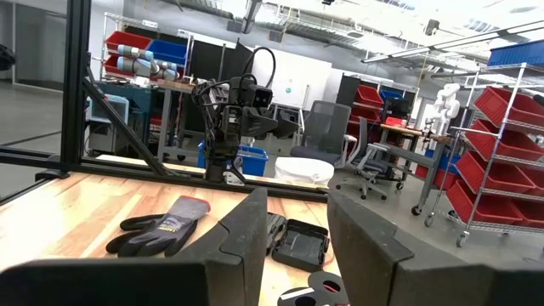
the spool near (325,281) in-plane end effector correction - 6.4 cm to the right, 25.4 cm down.
the spool near (325,281) z-depth - 39.4 cm.
forward distance from the jaw tips along the gripper's pointing direction to the black case near (299,251) - 32.4 cm.
